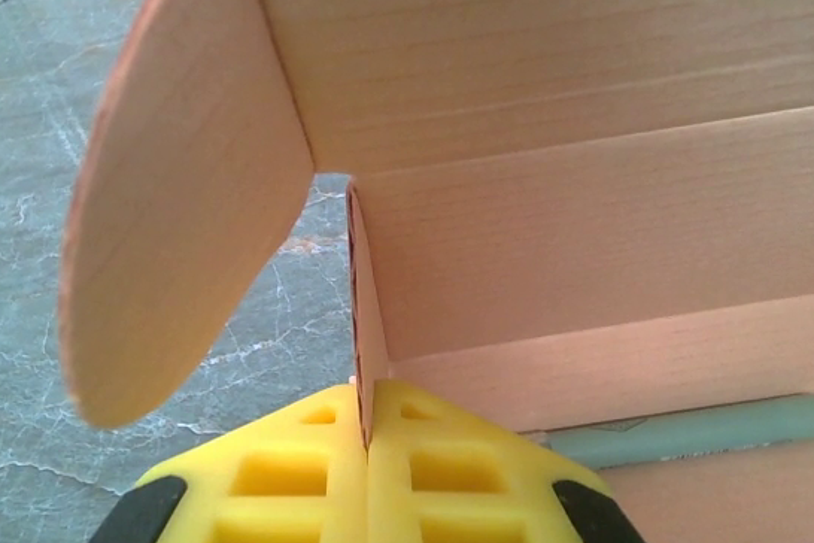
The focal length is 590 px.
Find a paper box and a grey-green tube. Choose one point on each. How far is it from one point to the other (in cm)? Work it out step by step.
Paper box: at (562, 52), depth ≈ 6.8 cm
Grey-green tube: at (793, 418), depth ≈ 15.5 cm
Offset across the image ≈ 11.9 cm
Depth offset = 15.5 - 6.8 = 8.7 cm
Distance = √(offset across the image² + depth offset²) = √(11.9² + 8.7²) = 14.7 cm
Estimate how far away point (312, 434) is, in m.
0.074
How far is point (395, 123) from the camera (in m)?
0.075
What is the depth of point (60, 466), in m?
0.190
